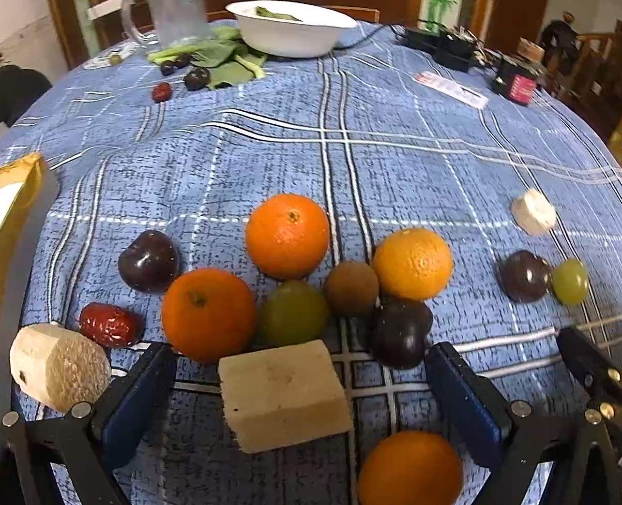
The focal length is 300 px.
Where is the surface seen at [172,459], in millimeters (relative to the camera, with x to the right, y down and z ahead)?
(-50, 75, 80)

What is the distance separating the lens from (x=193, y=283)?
96 mm

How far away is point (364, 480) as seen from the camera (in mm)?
71

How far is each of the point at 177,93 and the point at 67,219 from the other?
0.599 feet

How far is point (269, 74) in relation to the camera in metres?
0.261

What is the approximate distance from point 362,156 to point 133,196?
0.141 m

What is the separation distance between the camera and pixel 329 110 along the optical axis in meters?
0.209

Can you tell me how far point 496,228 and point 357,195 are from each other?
8.7 centimetres

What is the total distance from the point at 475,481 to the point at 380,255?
0.338 feet

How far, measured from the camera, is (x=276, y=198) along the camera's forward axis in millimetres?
120

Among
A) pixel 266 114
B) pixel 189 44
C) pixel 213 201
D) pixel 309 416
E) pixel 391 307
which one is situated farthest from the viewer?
pixel 189 44

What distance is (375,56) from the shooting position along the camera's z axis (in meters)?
0.308

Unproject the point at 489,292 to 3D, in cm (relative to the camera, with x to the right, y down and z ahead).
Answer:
(8.8, 1.9, 12.7)

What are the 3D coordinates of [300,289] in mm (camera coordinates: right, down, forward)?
(-4, 13, 106)

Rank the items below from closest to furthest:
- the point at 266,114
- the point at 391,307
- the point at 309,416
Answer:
the point at 309,416 < the point at 391,307 < the point at 266,114

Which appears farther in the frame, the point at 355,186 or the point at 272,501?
the point at 355,186

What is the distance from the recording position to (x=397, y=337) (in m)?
0.099

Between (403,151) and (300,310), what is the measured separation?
0.141 m

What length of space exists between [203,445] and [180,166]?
146 mm

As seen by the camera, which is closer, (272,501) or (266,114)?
(272,501)

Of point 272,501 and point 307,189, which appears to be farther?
point 307,189

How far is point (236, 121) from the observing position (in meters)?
0.180

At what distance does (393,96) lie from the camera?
0.237 meters
